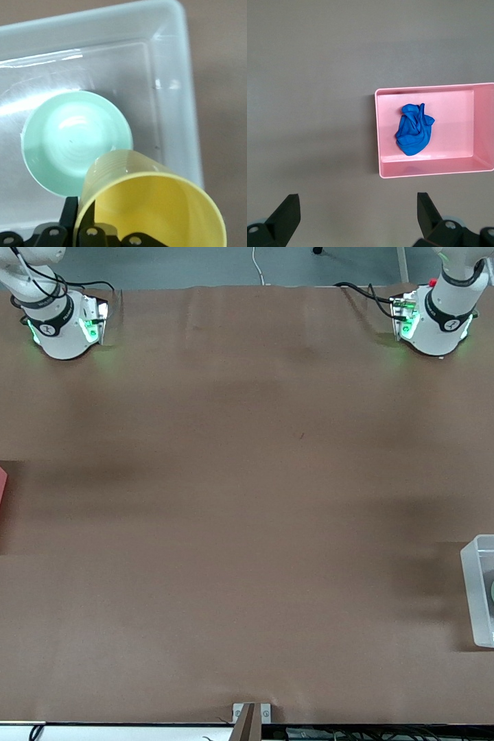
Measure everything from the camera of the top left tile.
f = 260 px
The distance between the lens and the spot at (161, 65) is thirty centimetres.
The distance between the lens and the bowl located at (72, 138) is thirty-two centimetres.
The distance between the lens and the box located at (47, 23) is twenty-one centimetres.
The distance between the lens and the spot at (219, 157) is thirty-four centimetres.
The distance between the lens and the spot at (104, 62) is thirty-one centimetres.
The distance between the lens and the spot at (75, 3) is thirty-one centimetres.
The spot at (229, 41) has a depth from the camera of thirty-two centimetres.
